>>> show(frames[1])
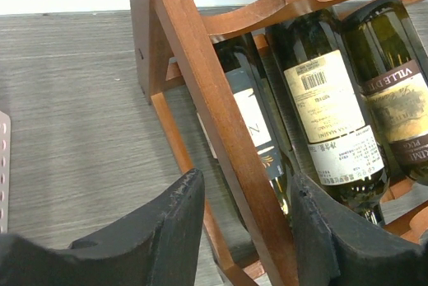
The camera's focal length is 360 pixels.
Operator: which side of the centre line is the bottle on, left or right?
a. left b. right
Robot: b
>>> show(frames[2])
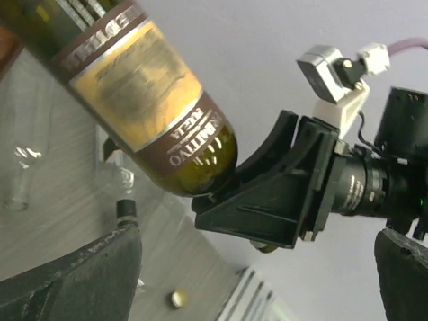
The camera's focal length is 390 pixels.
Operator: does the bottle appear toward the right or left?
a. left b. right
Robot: a
